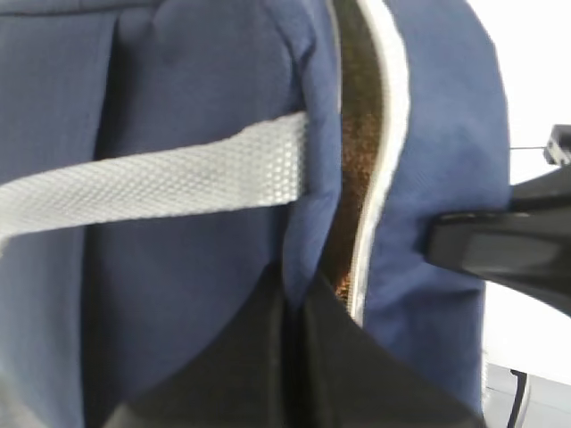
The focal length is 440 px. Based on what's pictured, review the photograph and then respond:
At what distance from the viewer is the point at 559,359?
2.425 feet

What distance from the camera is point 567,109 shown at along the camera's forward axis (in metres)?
0.635

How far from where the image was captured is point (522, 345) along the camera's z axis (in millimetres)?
756

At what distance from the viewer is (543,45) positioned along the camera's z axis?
1.997ft

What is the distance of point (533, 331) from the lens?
28.68 inches

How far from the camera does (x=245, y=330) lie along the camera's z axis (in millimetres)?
86

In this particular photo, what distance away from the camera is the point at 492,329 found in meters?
0.762
